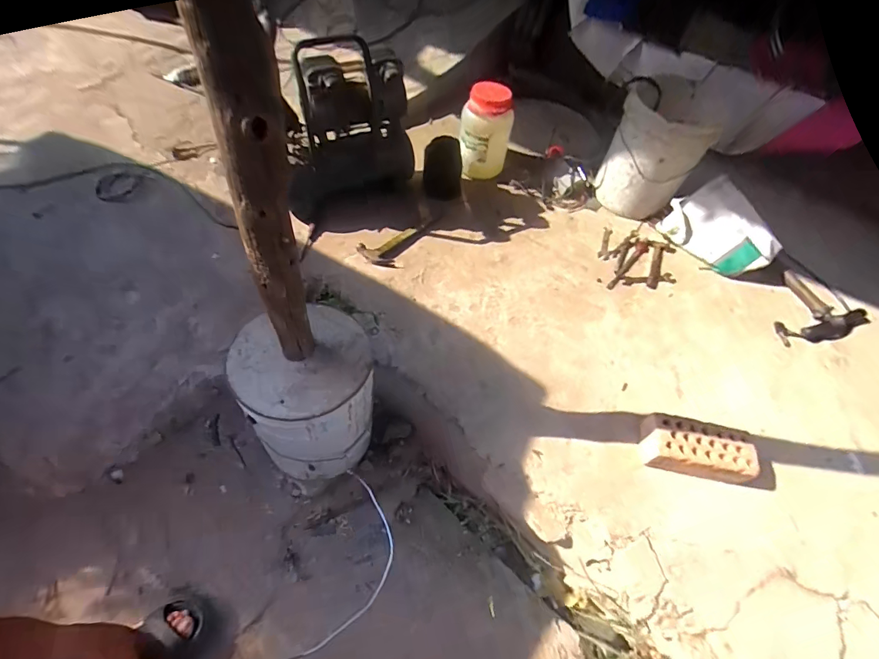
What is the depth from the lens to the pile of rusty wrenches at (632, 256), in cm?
139.0
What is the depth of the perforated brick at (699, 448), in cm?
102.9
